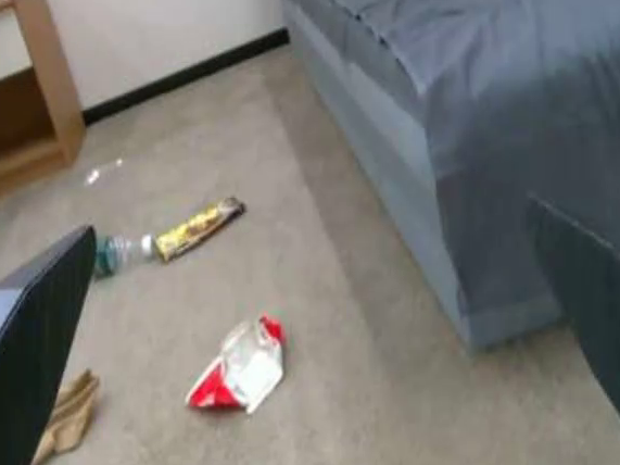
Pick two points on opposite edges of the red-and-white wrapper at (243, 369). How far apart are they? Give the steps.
Physical size: about 8.8 cm
Edge pixels: (219, 354), (273, 389)
Size in pixels = sqrt((273 - 219)^2 + (389 - 354)^2) = 64 px
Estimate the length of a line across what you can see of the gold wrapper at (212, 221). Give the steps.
Physical size: about 19.9 cm
Edge pixels: (159, 251), (243, 204)
Size in pixels = sqrt((243 - 159)^2 + (251 - 204)^2) = 96 px
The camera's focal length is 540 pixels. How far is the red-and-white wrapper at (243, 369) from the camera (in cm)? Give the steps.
Distance from the camera = focal length * physical size / size in pixels = 540 * 8.8 / 64 = 74.2 cm
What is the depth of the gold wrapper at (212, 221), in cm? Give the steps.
Distance from the camera = focal length * physical size / size in pixels = 540 * 19.9 / 96 = 111.9 cm
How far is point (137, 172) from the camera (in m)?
1.567
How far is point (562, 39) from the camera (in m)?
0.577
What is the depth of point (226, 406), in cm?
78.4
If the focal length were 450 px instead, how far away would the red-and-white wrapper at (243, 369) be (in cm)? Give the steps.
Distance from the camera = focal length * physical size / size in pixels = 450 * 8.8 / 64 = 61.9 cm
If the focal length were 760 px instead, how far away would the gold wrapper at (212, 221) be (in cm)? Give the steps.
Distance from the camera = focal length * physical size / size in pixels = 760 * 19.9 / 96 = 157.5 cm
